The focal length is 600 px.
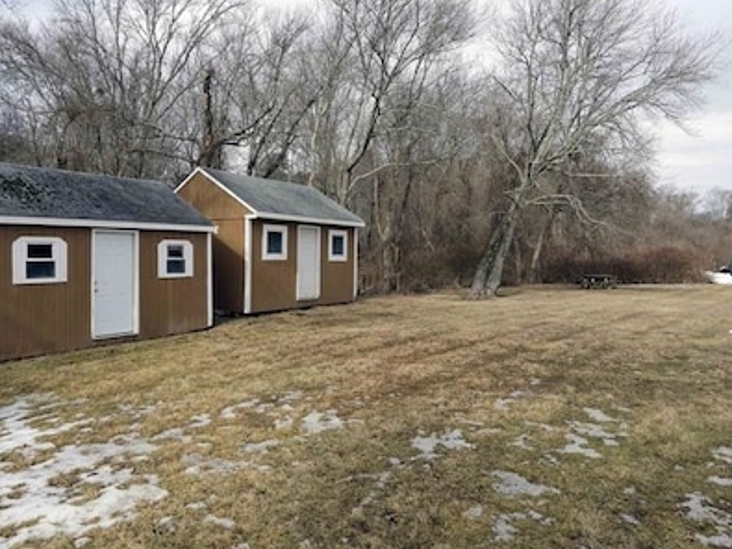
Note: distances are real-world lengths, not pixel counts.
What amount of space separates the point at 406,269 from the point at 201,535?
73.5 feet

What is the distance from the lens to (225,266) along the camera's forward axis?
15178 mm

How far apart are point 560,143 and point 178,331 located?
649 inches

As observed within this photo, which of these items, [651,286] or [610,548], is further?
[651,286]

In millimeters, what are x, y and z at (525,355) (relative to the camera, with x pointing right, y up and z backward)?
(2515, -1264, -9678)

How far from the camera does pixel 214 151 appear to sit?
78.7ft

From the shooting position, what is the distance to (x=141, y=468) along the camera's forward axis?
4791 millimetres

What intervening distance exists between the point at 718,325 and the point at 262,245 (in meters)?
10.8

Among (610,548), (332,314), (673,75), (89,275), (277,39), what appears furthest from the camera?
(277,39)

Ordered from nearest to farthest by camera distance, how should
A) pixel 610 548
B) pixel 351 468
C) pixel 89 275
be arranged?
pixel 610 548 → pixel 351 468 → pixel 89 275

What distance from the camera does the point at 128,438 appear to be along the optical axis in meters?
5.54

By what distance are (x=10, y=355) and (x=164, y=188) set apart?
5508 millimetres

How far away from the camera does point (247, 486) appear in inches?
175

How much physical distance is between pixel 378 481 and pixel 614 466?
194cm

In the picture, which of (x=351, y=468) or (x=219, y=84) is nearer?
(x=351, y=468)

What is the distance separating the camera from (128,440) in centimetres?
549

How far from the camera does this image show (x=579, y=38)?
22.2 meters

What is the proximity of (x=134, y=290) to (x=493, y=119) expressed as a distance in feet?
66.9

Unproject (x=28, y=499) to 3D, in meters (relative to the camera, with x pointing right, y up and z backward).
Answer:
(-2.41, -1.60, -4.21)

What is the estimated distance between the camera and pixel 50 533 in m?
3.72

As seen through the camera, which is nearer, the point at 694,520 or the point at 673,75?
the point at 694,520

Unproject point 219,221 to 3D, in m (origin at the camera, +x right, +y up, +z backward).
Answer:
(-3.82, 1.39, -15.33)

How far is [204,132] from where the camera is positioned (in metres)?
25.2
